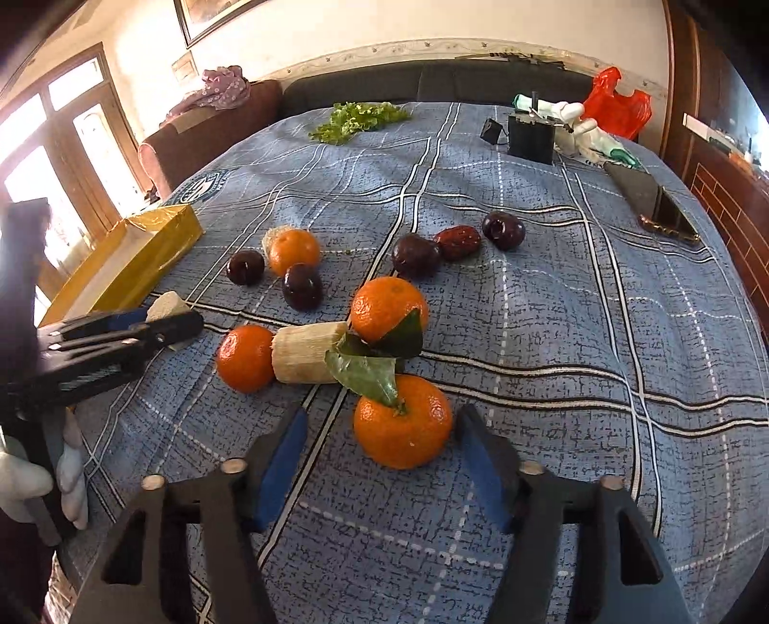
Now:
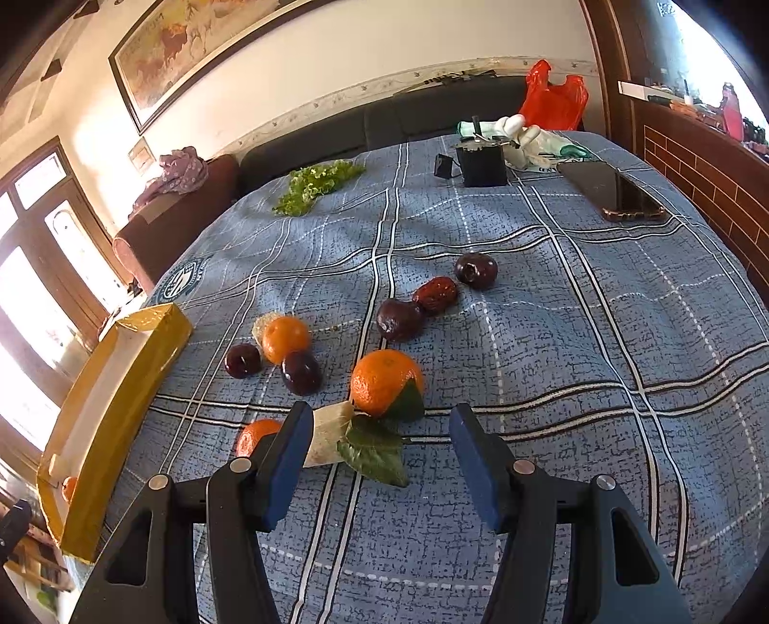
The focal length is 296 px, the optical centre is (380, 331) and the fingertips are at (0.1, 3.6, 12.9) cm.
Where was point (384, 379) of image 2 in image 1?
[389, 304]
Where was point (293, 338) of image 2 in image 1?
[303, 251]
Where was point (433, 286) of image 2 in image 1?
[457, 232]
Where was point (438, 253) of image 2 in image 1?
[468, 205]
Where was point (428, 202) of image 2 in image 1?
[469, 158]
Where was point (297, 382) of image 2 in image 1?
[296, 295]
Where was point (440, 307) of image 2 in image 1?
[459, 255]
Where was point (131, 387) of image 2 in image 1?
[126, 281]
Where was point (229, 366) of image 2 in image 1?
[231, 270]
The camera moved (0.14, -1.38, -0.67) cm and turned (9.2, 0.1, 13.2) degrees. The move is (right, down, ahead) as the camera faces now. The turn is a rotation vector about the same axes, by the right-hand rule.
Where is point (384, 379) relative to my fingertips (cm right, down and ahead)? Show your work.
Match in image 1: (389, 304)
Lens distortion: small
With the camera's turn undone = (389, 304) rotated by (-9.2, -0.1, -13.2) degrees = (388, 350)
Parallax in y = 350 − 379 = -29 px
Pixels from centre = 350 − 331 = 19 px
Depth = (focal length × move down − pixels from centre × move ahead) / parallax = (296 × (-1.38) − 19 × (-0.67)) / (-29) = (-408.48 − (-12.73)) / (-29) = -395.75 / (-29) = 13.6 cm
Right of the camera = (x − centre x) × depth / focal length = (384 − 380) × 13.6 / 296 = 0.2 cm
Down from the camera = (y − centre y) × depth / focal length = (379 − 331) × 13.6 / 296 = 2.2 cm
From the fingertips = (right, down, depth) − fingertips = (0.2, 2.2, 13.6) − (0.1, 3.6, 12.9) = (0.1, -1.4, 0.7) cm
If I closed now, would that point be between the fingertips? maybe
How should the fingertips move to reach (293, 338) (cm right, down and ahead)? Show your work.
Match in image 1: (303, 251)
Lens distortion: too large to triangulate
Depth by eye ≈ 19.3 cm
Right of the camera = (x − centre x) × depth / focal length = (293 − 380) × 19.3 / 296 = -5.7 cm
Down from the camera = (y − centre y) × depth / focal length = (338 − 331) × 19.3 / 296 = 0.5 cm
From the fingertips = (right, down, depth) − fingertips = (-5.7, 0.5, 19.3) − (0.1, 3.6, 12.9) = (-5.8, -3.1, 6.4) cm
If I closed now, would that point be between the fingertips? no
